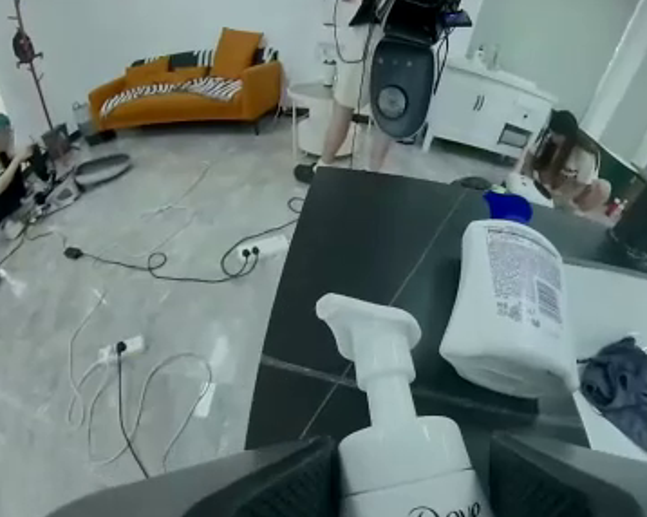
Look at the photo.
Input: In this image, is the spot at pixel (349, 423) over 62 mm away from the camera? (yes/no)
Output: Yes.
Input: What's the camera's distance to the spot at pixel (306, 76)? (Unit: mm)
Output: Roughly 2511 mm.
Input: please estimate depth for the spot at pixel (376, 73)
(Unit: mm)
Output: It's roughly 1024 mm from the lens.
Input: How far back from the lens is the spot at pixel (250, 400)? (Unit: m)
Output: It's roughly 0.848 m from the lens.
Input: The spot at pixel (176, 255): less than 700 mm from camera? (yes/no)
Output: No.
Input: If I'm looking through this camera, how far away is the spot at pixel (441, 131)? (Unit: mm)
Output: Roughly 2208 mm.
